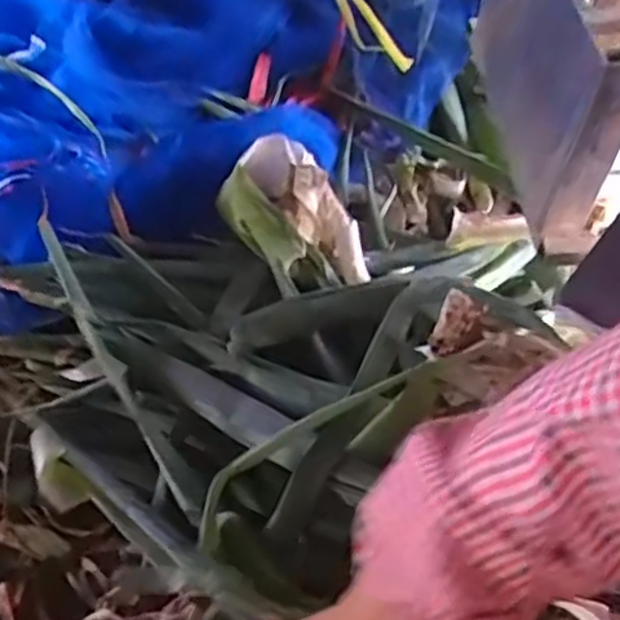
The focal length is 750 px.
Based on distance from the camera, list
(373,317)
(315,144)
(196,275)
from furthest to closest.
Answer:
1. (315,144)
2. (196,275)
3. (373,317)

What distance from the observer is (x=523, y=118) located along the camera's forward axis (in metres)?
0.722

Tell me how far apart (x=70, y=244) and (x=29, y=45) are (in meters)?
0.245

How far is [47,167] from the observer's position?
29.71 inches

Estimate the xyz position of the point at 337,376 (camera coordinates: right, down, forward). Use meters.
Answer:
(0.026, 0.063, 0.709)

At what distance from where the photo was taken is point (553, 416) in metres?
0.324

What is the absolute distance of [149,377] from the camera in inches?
27.70

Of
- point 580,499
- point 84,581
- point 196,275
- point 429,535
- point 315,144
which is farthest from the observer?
point 315,144

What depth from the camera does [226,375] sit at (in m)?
0.673

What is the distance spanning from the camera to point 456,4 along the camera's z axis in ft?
3.157

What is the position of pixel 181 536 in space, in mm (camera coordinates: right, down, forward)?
(-103, 181, 585)

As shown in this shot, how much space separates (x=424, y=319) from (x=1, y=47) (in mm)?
560

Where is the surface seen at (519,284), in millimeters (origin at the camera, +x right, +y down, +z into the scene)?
(225, -25, 833)

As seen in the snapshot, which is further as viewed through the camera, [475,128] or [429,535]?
[475,128]

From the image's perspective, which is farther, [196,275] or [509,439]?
[196,275]

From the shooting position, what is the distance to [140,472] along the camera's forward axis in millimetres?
688

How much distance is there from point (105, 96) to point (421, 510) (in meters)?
0.666

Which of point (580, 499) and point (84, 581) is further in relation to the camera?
point (84, 581)

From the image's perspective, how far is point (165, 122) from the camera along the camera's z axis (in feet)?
2.969

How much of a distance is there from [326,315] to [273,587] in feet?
0.837

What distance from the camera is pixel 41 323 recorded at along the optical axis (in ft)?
2.485

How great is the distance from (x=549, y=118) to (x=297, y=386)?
31.5cm

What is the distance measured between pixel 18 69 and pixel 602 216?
1.994 feet
